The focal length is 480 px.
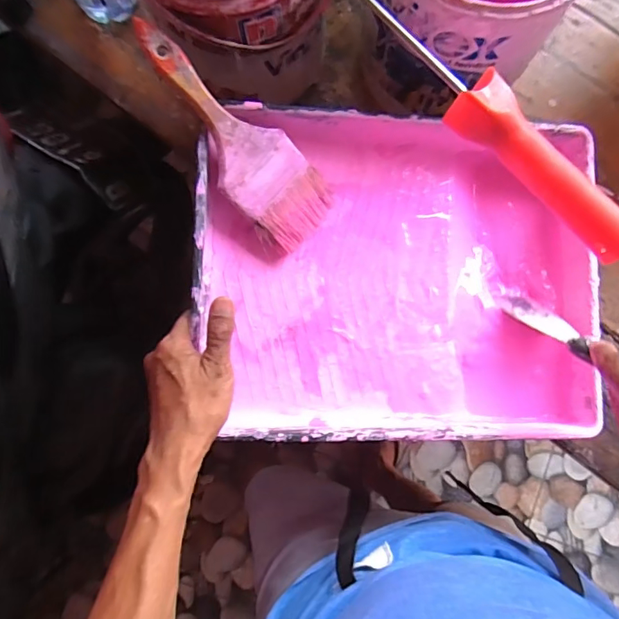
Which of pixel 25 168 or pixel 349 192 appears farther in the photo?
pixel 25 168

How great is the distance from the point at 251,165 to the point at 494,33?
215 millimetres

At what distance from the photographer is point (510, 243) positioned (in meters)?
0.497

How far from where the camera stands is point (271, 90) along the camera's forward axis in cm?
49.7

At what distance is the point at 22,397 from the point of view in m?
0.582

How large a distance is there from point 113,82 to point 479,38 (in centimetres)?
38.9

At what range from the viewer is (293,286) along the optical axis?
1.443 ft

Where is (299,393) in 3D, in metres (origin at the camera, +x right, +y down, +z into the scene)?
(-0.009, 0.076, 0.436)

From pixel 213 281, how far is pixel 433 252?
0.212 metres

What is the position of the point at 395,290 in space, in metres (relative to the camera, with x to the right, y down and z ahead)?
(0.081, -0.018, 0.459)

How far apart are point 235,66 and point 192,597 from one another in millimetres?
1232

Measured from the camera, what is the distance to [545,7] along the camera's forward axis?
350mm

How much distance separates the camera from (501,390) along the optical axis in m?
0.475

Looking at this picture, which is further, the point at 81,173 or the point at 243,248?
the point at 81,173

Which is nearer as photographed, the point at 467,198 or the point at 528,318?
the point at 528,318

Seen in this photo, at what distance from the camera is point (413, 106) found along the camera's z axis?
1.615ft

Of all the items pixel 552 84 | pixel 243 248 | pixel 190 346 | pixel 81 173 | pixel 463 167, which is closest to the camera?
pixel 190 346

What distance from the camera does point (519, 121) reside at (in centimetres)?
29.8

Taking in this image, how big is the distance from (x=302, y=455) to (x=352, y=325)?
850 millimetres

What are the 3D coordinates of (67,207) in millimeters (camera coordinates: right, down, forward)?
(-316, -133, 632)

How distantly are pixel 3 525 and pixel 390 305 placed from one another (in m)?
0.646

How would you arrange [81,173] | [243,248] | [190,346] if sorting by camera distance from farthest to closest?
[81,173] → [243,248] → [190,346]

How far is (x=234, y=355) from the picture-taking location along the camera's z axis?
428mm
